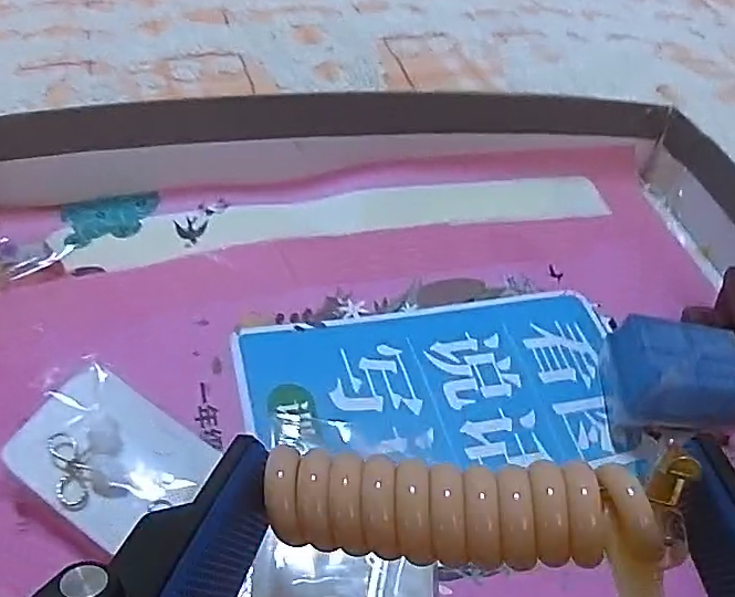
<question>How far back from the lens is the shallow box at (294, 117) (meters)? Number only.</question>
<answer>0.241</answer>
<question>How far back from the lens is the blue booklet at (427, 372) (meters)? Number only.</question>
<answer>0.200</answer>
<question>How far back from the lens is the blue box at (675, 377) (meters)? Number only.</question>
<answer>0.180</answer>
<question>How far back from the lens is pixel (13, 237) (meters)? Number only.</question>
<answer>0.219</answer>
